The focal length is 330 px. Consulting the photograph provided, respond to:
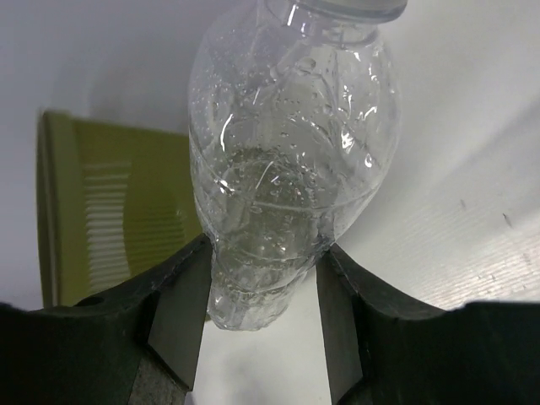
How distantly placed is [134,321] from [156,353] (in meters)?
0.017

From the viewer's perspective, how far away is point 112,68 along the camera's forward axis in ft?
1.297

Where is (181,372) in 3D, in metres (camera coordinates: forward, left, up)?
(0.097, 0.028, -0.051)

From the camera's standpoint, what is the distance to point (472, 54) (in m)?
0.292

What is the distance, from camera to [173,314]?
0.293ft

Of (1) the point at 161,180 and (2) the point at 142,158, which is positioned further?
(1) the point at 161,180

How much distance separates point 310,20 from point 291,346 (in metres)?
0.444

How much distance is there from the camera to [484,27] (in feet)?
0.930

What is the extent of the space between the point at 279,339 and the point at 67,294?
12.21 inches

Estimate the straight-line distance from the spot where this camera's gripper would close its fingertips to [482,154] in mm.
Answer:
238

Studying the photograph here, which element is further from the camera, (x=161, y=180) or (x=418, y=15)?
(x=161, y=180)

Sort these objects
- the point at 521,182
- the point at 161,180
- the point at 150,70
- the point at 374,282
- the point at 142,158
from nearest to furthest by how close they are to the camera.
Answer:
the point at 374,282 → the point at 521,182 → the point at 150,70 → the point at 142,158 → the point at 161,180

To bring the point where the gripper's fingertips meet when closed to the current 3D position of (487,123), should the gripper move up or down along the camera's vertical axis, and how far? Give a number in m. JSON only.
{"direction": "up", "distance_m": 0.085}

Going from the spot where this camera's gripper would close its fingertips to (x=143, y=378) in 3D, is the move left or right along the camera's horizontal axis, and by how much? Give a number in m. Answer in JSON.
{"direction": "left", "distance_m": 0.023}

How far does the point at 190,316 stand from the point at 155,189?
0.429 m

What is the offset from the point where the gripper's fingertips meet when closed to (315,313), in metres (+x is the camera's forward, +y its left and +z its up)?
(0.307, -0.059, -0.137)

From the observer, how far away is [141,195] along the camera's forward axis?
50.1 cm

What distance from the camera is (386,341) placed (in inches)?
1.93

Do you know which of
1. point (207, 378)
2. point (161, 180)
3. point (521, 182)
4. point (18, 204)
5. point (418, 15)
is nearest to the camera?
point (521, 182)

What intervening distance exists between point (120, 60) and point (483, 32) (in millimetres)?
382

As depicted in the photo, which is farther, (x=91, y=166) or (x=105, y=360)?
(x=91, y=166)

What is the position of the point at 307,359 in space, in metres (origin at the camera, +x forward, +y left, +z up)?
(0.471, -0.043, -0.227)

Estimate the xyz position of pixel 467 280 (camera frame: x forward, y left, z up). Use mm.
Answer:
(299, -173, -73)

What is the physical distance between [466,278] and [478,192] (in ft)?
0.259

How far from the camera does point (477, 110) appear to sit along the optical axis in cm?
29.0

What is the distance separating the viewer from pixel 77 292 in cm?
44.2

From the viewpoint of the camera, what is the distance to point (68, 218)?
466mm
